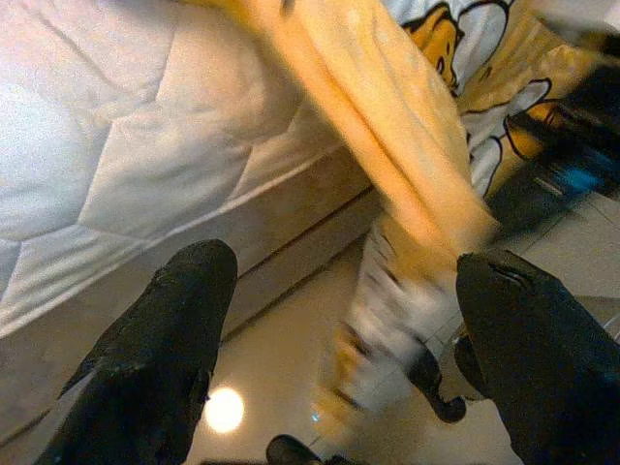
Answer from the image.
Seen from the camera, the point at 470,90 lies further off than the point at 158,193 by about 17.1 centimetres.
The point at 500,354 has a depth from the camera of 8.2 centimetres.
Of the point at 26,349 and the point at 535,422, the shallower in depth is the point at 535,422.
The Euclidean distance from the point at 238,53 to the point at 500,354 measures 28.6 centimetres.
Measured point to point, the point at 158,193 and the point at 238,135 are 7.8 centimetres apart.
